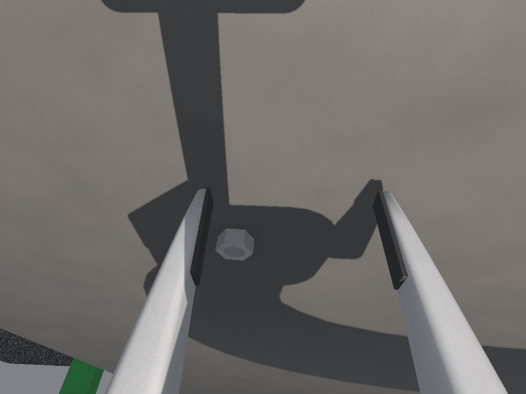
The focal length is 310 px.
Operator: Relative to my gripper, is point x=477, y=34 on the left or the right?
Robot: right
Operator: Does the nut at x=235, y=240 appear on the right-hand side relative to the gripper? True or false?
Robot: false
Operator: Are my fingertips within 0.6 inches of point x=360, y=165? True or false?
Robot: false
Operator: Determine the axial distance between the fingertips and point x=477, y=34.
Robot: approx. 0.007 metres
